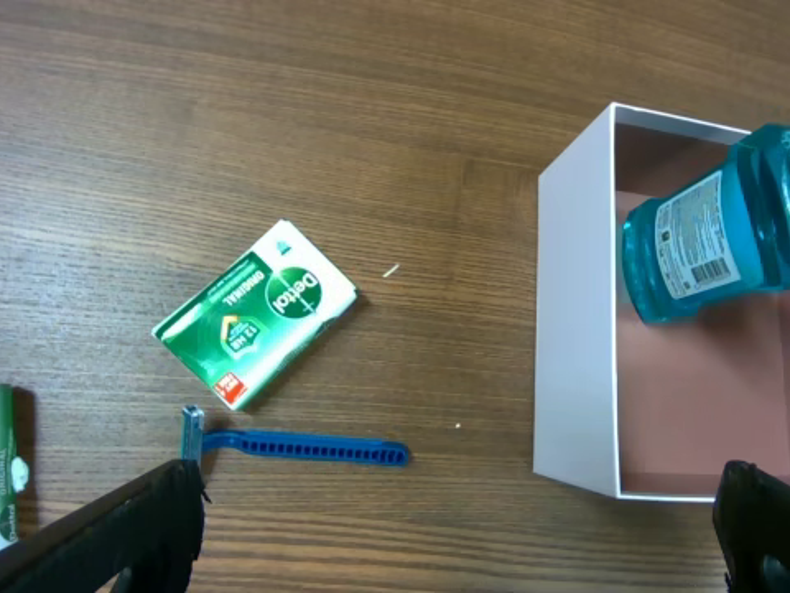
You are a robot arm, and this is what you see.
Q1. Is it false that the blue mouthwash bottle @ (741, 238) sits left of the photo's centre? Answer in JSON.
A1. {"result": "yes"}

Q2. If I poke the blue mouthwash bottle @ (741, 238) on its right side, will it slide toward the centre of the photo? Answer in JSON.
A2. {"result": "yes"}

